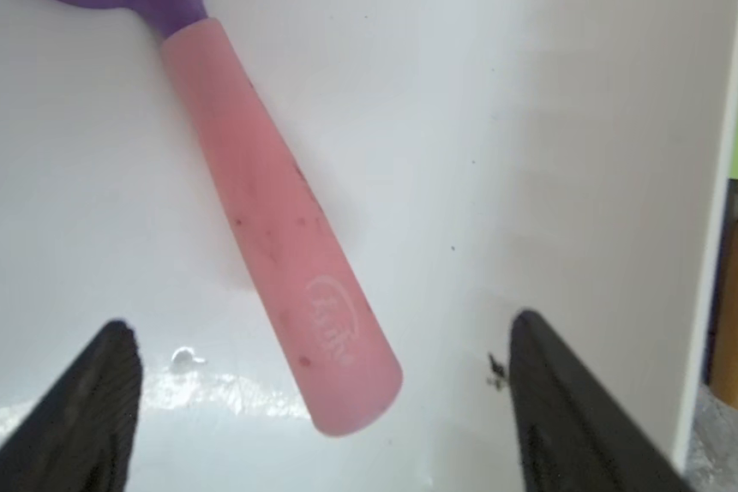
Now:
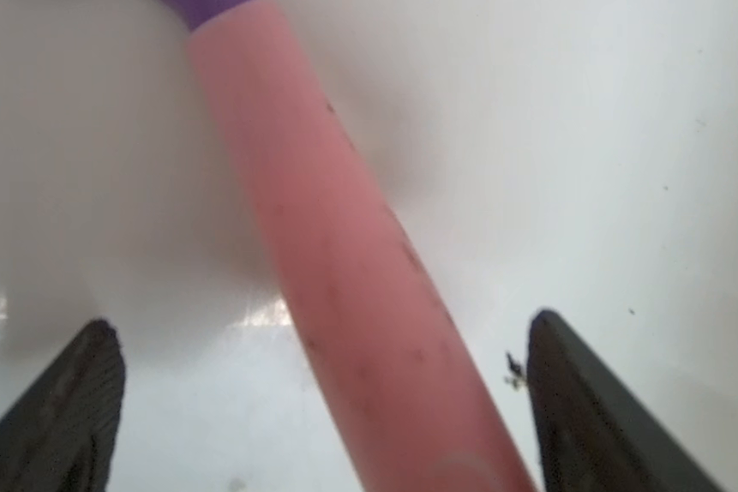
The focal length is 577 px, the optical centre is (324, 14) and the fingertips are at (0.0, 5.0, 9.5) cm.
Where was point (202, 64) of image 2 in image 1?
[172, 61]
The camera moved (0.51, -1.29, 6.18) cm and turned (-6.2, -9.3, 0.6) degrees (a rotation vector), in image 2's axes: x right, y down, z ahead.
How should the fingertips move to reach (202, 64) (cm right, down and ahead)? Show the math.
In image 1: (172, 61)
Lens distortion: small
With the camera's turn undone = (172, 61) rotated by (6.2, 9.3, -0.6) degrees = (269, -1)
Disparity in x = 269 - 202 = 67 px
Pixels from centre = 269 - 324 = -55 px
Depth = (focal length · move right - pixels from centre · move ahead) / disparity = (577 · 0.51 - (-55) · 6.18) / 67 = (294.27 - (-339.9)) / 67 = 634.17 / 67 = 9.5 cm
Right of the camera = (x - centre x) · depth / focal length = (202 - 324) · 9.5 / 577 = -2.0 cm
Down from the camera = (y - centre y) · depth / focal length = (64 - 14) · 9.5 / 577 = 0.8 cm
Offset = (right, down, depth) - fingertips = (-2.0, 0.8, 9.5) - (0.0, 5.0, 9.5) = (-2.0, -4.2, 0.0) cm
Would closing now pinch that exact spot? no
